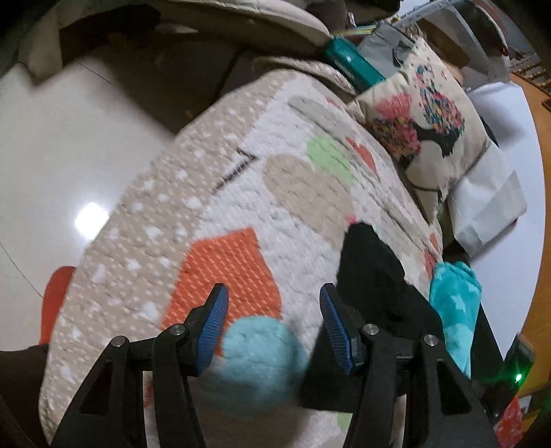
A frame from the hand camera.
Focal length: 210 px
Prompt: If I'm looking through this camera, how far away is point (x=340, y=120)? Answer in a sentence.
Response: The z-distance from the camera to point (x=340, y=120) is 33.5 cm.

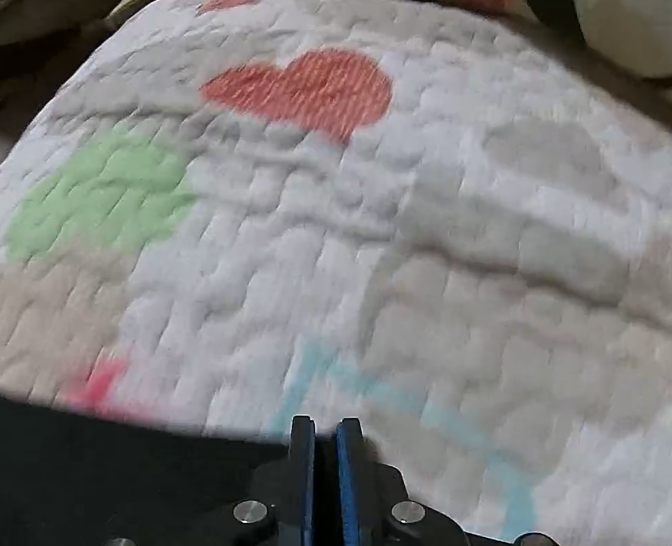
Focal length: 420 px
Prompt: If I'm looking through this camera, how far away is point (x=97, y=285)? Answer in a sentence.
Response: The z-distance from the camera to point (x=97, y=285) is 14.4 cm.

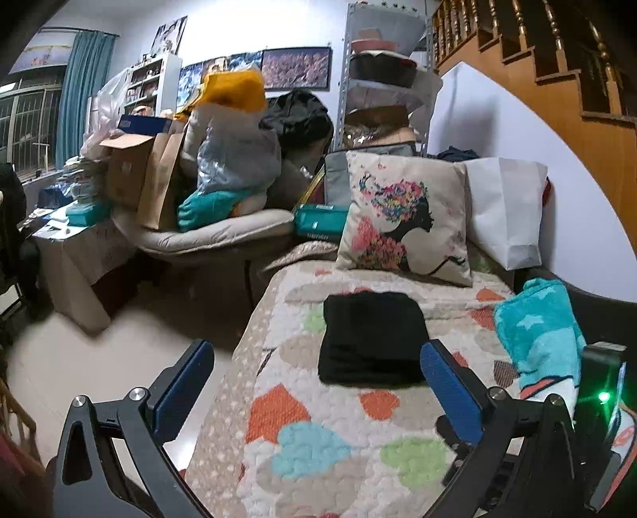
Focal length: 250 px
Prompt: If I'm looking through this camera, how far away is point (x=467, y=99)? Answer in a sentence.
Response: The z-distance from the camera to point (x=467, y=99) is 102.2 cm.

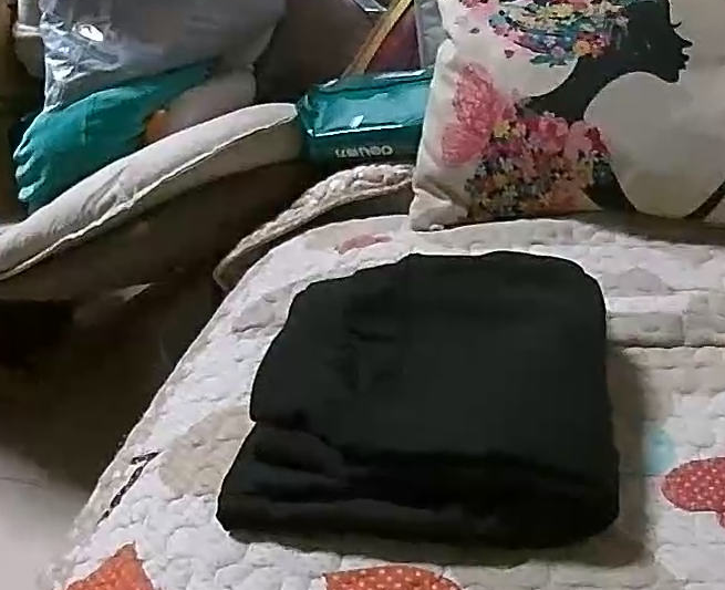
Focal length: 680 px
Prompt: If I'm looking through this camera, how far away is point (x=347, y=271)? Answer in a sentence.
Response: The z-distance from the camera to point (x=347, y=271) is 54.6 cm.

